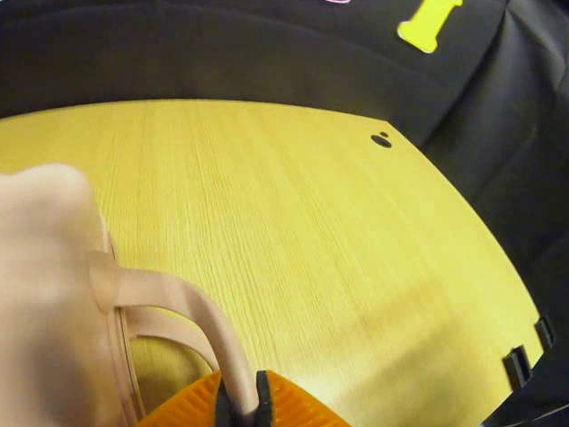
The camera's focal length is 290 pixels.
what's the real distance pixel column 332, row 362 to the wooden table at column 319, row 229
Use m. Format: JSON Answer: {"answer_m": 0.196}
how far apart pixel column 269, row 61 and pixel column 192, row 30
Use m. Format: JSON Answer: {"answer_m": 0.163}
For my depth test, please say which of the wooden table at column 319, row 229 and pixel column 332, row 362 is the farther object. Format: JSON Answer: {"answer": "wooden table at column 319, row 229"}
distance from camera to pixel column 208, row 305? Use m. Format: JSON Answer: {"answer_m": 0.131}
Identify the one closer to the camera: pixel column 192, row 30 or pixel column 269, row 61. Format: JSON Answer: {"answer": "pixel column 192, row 30"}
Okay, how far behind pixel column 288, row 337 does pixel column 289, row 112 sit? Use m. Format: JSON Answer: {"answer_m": 0.342}
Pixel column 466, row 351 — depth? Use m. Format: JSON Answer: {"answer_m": 0.302}
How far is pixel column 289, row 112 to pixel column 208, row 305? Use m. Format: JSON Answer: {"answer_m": 0.559}
